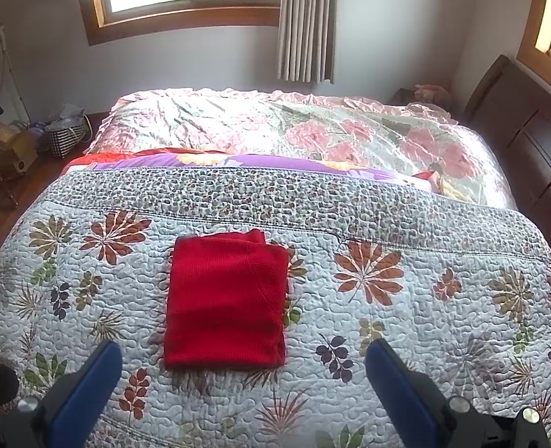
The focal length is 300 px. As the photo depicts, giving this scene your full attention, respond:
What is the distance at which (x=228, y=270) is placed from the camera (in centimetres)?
51.6

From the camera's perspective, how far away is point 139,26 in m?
1.576

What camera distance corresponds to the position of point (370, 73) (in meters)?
1.752

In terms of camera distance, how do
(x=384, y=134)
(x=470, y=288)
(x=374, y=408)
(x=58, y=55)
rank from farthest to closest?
1. (x=58, y=55)
2. (x=384, y=134)
3. (x=470, y=288)
4. (x=374, y=408)

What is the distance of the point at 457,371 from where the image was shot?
0.430 meters

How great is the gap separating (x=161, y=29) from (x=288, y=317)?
203.7cm

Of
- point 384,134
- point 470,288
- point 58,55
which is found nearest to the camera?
point 470,288

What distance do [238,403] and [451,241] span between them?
0.544 m

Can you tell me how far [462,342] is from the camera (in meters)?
0.460

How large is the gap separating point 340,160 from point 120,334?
0.849 meters

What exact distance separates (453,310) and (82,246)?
2.558 feet

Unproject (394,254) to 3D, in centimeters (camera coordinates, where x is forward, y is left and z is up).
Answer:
(56.6, -23.9, -5.6)

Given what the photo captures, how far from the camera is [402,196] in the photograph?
620 mm

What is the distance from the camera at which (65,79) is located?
1774 millimetres

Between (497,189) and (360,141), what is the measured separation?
1.891 ft

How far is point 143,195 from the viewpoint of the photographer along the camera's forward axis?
2.077 ft

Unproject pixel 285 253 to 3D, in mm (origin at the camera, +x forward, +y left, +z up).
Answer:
(544, -18, -53)

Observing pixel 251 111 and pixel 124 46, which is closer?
pixel 251 111

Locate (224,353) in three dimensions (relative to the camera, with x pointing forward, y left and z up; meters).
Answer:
(0.435, 0.078, -0.202)

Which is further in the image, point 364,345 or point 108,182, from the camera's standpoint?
point 108,182

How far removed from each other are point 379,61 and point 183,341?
1.948 m

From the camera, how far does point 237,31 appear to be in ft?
5.499

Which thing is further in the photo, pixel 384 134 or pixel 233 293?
pixel 384 134
